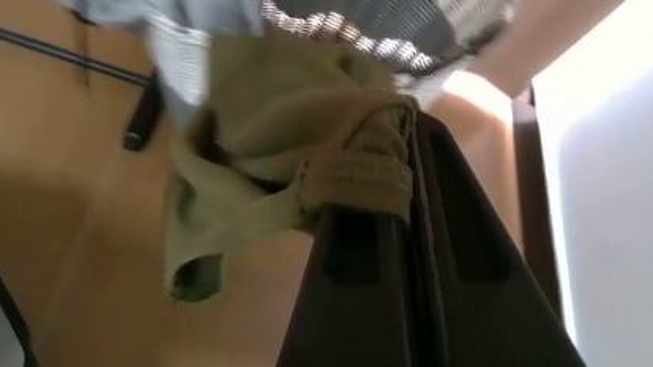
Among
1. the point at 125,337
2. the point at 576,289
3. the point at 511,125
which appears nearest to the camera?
the point at 125,337

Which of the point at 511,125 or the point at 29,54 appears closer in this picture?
the point at 29,54

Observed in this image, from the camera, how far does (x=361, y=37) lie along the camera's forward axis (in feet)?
2.874

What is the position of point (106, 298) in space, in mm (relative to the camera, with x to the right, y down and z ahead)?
(-300, 157, 731)

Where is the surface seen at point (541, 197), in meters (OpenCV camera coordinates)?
(0.445, 0.030, 1.032)

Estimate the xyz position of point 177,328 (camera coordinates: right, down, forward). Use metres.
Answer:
(-0.210, 0.205, 0.754)

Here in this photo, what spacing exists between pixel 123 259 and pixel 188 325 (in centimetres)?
13.2

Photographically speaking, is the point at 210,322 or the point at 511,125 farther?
the point at 511,125

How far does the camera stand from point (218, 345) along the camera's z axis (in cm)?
76.7

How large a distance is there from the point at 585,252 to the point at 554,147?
0.787ft

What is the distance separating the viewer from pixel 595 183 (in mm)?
907

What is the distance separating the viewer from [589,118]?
37.53 inches

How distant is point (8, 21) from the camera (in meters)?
0.786

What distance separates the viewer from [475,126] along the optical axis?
1107mm

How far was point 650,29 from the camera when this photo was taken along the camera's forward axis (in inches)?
33.13

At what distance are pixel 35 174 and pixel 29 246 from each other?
0.102 meters

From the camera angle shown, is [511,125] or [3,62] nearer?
[3,62]

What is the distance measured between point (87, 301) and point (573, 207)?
2.719ft

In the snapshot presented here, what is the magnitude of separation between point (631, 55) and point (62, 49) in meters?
0.965

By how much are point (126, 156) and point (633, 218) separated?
816 mm

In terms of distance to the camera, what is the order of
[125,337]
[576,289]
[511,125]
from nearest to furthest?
1. [125,337]
2. [576,289]
3. [511,125]

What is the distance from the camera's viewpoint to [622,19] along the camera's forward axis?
90.3cm

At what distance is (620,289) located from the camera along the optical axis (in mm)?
813
